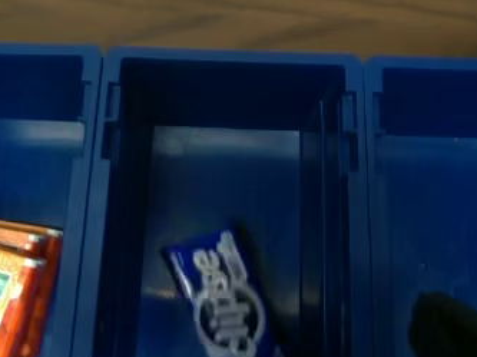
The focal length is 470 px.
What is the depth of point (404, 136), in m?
0.246
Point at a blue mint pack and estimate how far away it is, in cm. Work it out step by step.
Pixel: (218, 286)
Edge pixels: (199, 336), (264, 308)
Apparent size = √((264 - 199)² + (336 - 308)²) = 71 px
Physical size ≈ 3.0 cm
Distance from the camera = focal length × physical size / apparent size = 470 × 3.0 / 71 = 19.9 cm
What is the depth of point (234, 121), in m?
0.238
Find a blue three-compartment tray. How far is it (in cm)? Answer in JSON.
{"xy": [411, 177], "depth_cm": 24.1}
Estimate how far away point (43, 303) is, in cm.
20.5
